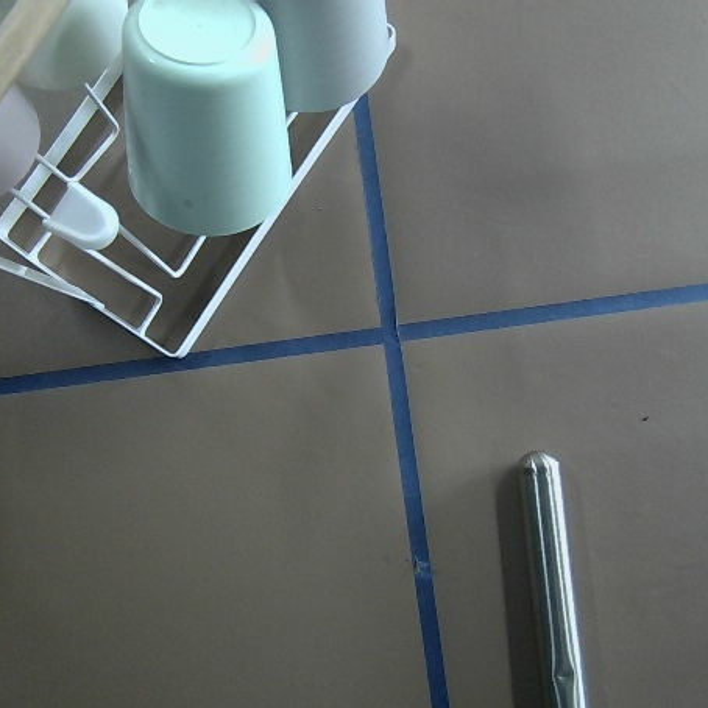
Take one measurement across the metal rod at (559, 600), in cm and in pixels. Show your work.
Physical size ≈ 2.0 cm
Edges: (537, 603), (575, 598)
Apparent size = sqrt((575 - 537)^2 + (603 - 598)^2) = 38 px
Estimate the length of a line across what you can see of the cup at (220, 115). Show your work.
Physical size ≈ 6.3 cm
Edges: (127, 120), (284, 112)
Apparent size = sqrt((284 - 127)^2 + (120 - 112)^2) = 157 px
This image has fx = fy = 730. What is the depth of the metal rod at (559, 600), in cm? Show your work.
Depth = focal length * physical size / apparent size = 730 * 2.0 / 38 = 38.4 cm
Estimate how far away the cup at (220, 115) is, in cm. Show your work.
Depth = focal length * physical size / apparent size = 730 * 6.3 / 157 = 29.3 cm
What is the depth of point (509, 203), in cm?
42.0
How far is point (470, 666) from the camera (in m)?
0.406
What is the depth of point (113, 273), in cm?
42.5
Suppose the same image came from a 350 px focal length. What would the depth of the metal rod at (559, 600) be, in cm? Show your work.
Depth = focal length * physical size / apparent size = 350 * 2.0 / 38 = 18.4 cm
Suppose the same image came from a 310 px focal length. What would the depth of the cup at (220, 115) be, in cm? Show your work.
Depth = focal length * physical size / apparent size = 310 * 6.3 / 157 = 12.4 cm
